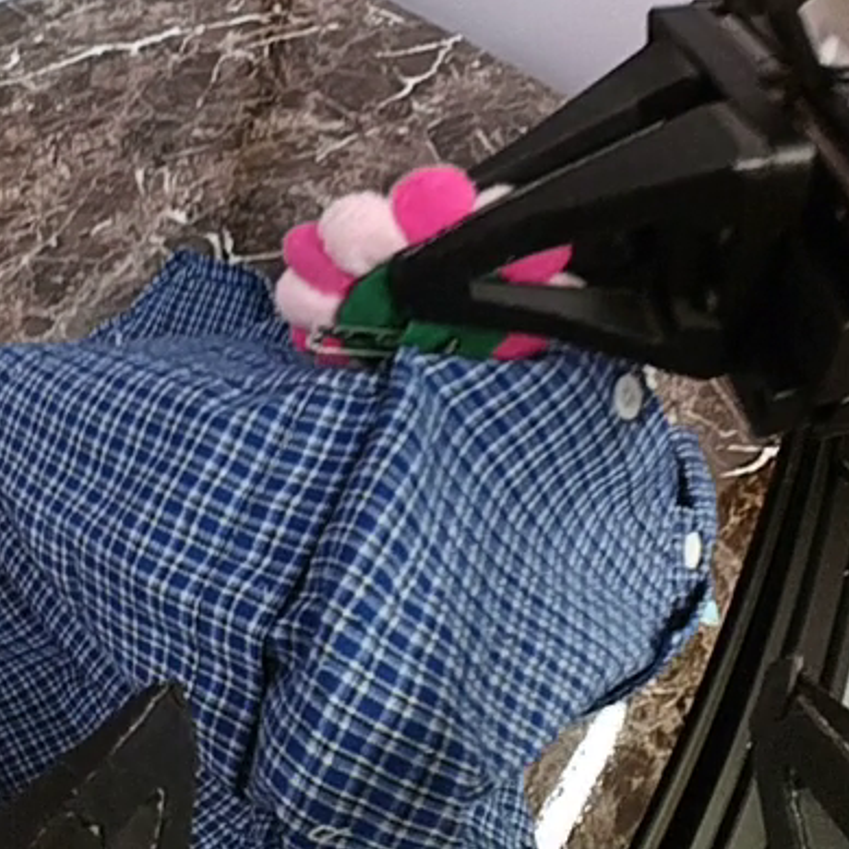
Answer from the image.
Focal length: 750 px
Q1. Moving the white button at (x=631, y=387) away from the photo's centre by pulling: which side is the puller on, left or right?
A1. Right.

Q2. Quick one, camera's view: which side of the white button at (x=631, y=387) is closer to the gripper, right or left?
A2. Left.

